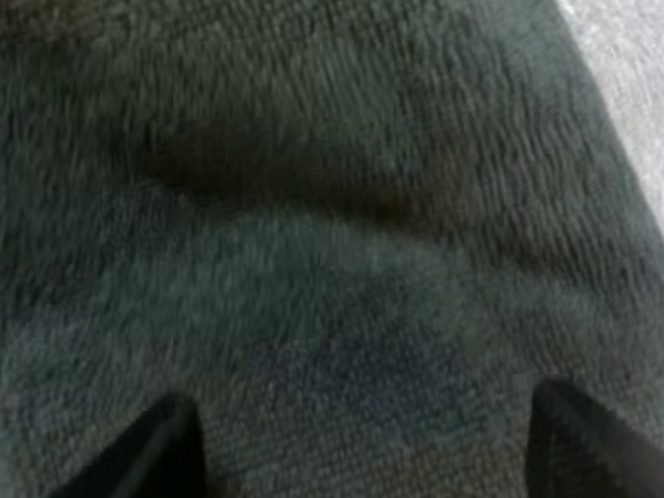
What distance is pixel [548, 484] from the camera at? -> 88 millimetres
How far is pixel [248, 48] from where the picture was taken? -> 110 millimetres
How far off is pixel [323, 313] from whoever took this picture? -> 108 millimetres
Estimate how far pixel [476, 421] lies from pixel [442, 234] in the physical scene. -> 30 millimetres
Quick one: depth of pixel [64, 456]? -> 99 millimetres
